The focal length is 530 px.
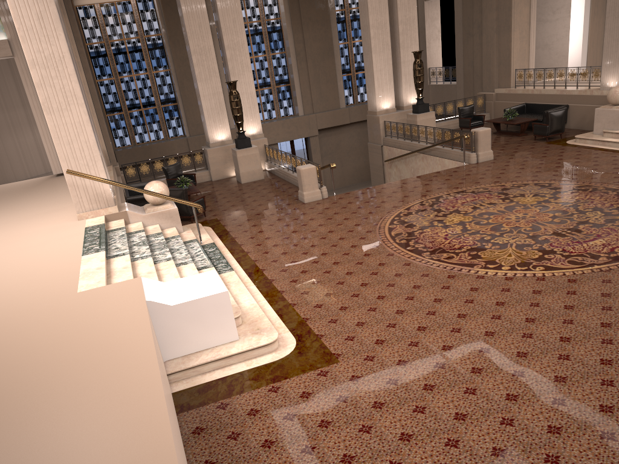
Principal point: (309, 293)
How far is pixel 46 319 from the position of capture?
5832mm

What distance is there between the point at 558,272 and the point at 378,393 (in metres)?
3.60

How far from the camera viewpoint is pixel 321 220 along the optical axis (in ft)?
36.5

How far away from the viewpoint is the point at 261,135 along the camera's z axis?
16987mm

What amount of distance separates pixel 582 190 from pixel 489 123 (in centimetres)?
962

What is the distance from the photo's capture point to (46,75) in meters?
9.02

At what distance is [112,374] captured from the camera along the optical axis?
454 centimetres

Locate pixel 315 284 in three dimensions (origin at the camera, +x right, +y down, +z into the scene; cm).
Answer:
(10, -14, 814)

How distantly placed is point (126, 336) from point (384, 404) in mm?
2590

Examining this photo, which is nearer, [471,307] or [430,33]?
[471,307]

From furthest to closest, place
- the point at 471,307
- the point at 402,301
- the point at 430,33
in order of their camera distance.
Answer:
1. the point at 430,33
2. the point at 402,301
3. the point at 471,307

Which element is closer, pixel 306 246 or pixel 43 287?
pixel 43 287

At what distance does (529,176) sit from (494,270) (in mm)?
5406

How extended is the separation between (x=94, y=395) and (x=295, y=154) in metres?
21.6

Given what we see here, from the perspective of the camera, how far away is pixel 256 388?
19.0 feet

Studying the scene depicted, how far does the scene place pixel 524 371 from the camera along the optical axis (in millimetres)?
5369

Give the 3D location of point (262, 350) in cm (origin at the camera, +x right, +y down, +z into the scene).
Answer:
(-56, 68, 639)

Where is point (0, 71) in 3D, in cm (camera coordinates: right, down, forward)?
(-1171, -839, 2016)

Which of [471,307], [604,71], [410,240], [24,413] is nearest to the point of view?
[24,413]

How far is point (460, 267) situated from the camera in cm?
795

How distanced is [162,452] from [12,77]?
2188 cm

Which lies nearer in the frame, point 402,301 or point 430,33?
point 402,301

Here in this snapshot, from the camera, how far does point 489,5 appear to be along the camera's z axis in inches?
725
